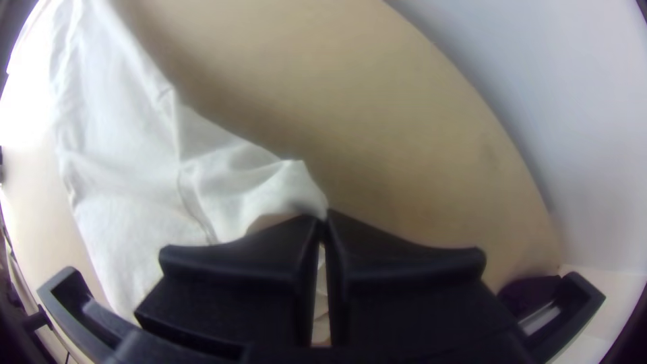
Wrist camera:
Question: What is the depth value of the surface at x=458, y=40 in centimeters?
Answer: 23.9 cm

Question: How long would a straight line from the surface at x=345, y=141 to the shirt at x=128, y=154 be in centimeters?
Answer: 17.4 cm

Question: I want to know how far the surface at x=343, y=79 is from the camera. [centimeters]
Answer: 16.8 cm

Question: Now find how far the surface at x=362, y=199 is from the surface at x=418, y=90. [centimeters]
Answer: 10.1 cm

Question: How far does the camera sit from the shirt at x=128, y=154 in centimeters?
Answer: 13.6 cm

